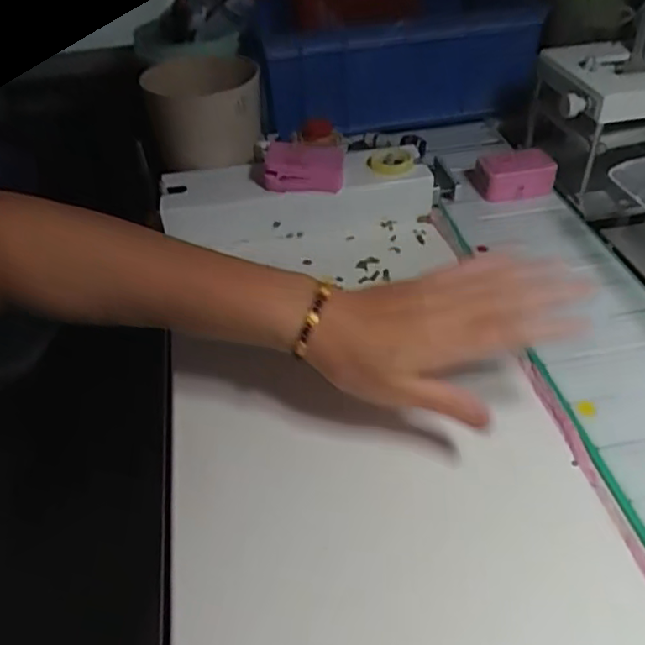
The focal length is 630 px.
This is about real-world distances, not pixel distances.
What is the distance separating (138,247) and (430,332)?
0.192 meters

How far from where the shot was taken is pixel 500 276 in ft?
1.312

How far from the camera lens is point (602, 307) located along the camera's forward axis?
0.488m

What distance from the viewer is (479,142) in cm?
80.9

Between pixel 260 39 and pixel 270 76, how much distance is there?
42 mm

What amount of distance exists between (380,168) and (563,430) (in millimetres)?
315

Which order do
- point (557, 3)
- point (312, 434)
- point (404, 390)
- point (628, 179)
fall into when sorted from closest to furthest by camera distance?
point (404, 390) < point (312, 434) < point (628, 179) < point (557, 3)

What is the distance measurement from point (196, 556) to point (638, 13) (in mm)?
620

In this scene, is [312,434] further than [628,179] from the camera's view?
No

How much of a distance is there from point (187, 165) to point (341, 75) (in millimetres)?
235

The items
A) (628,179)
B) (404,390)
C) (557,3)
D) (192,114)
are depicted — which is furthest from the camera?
(557,3)

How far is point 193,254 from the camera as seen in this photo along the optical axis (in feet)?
1.335

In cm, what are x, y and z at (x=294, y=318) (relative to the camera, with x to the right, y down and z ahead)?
(-1.7, -0.2, 38.6)

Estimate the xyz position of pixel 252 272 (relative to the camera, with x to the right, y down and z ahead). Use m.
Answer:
(-0.045, -0.032, 0.402)

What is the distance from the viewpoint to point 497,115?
0.793 metres

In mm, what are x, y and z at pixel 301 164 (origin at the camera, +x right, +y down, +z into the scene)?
(-19, -142, 568)

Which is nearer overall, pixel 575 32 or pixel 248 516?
pixel 248 516

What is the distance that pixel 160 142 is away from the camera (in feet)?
2.061

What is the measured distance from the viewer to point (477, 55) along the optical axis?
766 millimetres

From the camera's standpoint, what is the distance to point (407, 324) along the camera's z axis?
15.07 inches

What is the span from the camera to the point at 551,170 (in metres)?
0.619

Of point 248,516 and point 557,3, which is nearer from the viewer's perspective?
point 248,516

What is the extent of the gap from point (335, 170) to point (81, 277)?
258 millimetres
